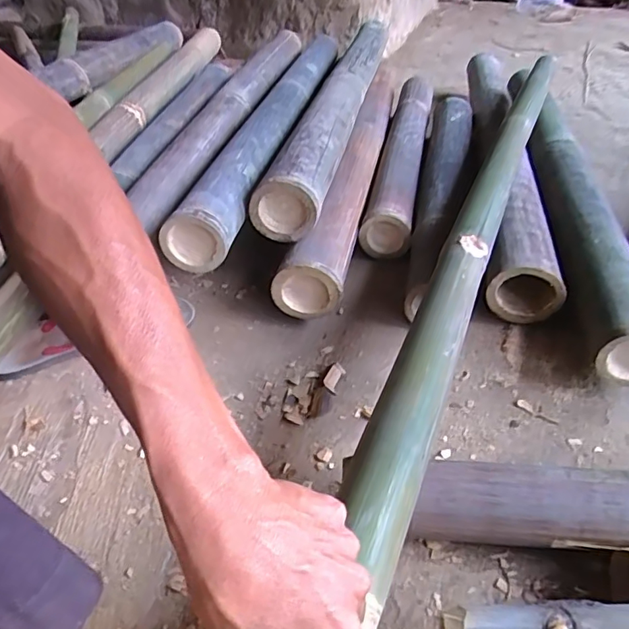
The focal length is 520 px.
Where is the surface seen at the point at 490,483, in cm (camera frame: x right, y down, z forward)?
(13.4, 12.9, 39.7)

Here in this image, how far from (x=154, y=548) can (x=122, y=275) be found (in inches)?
11.31

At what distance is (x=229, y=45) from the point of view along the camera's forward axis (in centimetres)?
154.5

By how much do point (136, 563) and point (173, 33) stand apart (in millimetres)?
1326

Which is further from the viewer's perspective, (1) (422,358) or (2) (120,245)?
(1) (422,358)

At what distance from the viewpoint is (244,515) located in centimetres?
23.0

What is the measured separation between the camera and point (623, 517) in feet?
1.24

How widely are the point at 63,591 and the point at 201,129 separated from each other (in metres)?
0.66

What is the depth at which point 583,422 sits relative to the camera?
0.50 m

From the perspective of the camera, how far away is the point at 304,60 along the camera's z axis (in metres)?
1.03

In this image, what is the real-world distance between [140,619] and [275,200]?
424mm

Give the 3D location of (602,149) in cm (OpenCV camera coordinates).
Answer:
(47.7, -27.3, 86.2)

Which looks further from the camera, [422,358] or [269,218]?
[269,218]

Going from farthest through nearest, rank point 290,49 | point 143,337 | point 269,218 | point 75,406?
point 290,49, point 269,218, point 75,406, point 143,337

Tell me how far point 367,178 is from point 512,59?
0.68 metres

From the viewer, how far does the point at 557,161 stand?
28.54 inches

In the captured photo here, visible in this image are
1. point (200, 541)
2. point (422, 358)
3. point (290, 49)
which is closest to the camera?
point (200, 541)

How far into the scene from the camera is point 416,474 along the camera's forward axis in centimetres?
36.1

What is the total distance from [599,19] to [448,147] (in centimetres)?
79.1

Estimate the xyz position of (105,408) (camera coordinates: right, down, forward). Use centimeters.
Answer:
(-22.1, 9.9, 55.1)

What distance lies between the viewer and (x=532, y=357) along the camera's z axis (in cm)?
56.1

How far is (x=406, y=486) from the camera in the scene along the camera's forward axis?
351 mm
